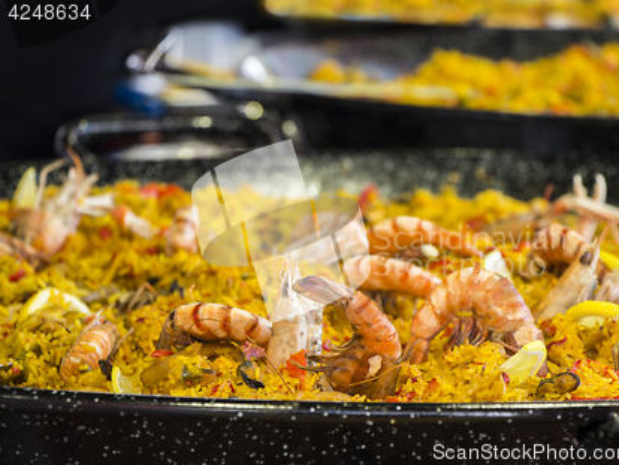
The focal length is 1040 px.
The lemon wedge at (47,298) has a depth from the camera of 85.5 centimetres.
